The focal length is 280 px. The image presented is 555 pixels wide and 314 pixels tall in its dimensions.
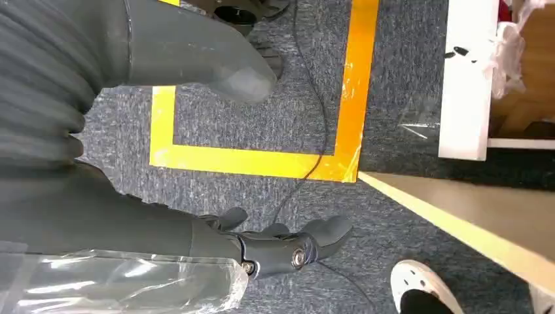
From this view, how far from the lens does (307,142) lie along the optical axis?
0.71m

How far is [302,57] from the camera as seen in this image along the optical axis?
0.70 metres

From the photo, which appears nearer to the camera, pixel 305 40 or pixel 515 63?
pixel 515 63

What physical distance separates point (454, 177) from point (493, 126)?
0.467ft

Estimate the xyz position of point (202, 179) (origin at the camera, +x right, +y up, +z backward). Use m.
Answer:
(-0.200, -0.055, -0.750)

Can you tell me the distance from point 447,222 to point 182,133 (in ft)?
2.15

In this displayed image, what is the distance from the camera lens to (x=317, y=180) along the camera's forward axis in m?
0.72

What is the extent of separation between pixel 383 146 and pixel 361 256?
0.28m

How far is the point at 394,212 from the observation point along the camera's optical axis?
27.66 inches

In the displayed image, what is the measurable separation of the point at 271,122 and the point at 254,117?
0.05 m

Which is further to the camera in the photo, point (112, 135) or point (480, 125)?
point (112, 135)

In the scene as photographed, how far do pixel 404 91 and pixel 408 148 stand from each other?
140 mm

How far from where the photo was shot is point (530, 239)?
18.0 cm

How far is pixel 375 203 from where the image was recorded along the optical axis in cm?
70.6

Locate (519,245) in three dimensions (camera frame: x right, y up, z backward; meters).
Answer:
(0.141, -0.051, -0.164)

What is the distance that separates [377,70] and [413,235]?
417 millimetres

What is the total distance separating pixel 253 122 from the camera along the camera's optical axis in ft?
2.38

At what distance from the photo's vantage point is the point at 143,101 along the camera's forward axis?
2.484 feet

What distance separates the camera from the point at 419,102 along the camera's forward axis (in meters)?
0.68

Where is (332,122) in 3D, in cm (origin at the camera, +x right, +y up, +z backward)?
(13.6, 9.0, -70.5)
